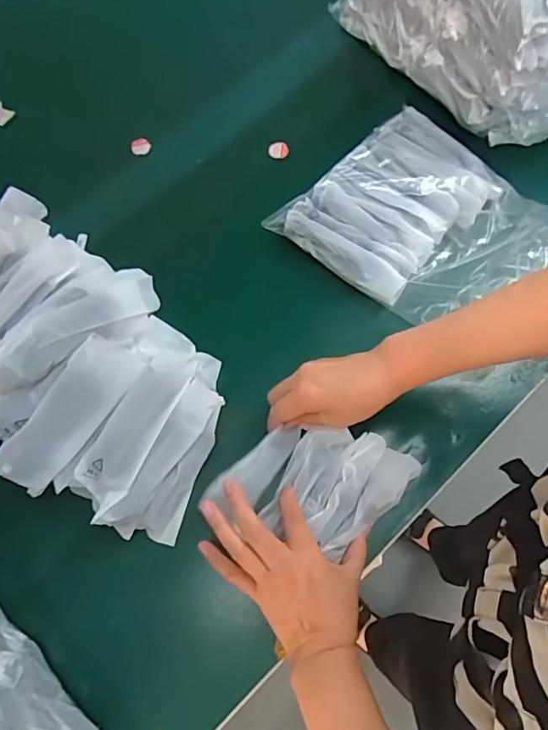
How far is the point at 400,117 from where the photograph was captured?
63.3cm

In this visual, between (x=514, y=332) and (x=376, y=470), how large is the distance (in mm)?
179

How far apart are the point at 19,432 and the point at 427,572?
0.952 metres

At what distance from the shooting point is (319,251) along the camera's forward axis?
581mm

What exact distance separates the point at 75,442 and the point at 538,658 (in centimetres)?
38.5

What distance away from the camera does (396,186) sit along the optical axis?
0.583 m

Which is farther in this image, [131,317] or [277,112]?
[277,112]

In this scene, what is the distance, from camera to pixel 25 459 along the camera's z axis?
0.457m

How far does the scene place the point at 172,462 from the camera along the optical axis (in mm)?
479

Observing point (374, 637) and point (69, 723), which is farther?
point (374, 637)

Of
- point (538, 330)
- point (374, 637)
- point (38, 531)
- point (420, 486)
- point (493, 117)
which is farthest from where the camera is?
point (374, 637)

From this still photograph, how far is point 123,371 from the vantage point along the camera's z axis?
0.467m

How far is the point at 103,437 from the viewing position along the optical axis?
46.6 cm

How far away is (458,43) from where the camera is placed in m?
0.584

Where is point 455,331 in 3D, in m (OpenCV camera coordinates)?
(0.144, -0.027, 0.409)

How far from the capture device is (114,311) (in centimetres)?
46.0

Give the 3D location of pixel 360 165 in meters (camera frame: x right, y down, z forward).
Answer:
(0.099, -0.228, 0.602)

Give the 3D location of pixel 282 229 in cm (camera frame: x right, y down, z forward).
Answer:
(0.9, -15.5, 60.1)

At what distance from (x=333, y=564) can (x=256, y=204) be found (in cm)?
46.0

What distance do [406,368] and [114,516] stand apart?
287 millimetres

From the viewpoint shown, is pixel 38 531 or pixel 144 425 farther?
pixel 38 531

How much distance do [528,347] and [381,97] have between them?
470mm

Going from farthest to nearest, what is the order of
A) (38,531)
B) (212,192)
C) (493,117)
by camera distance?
(38,531), (212,192), (493,117)
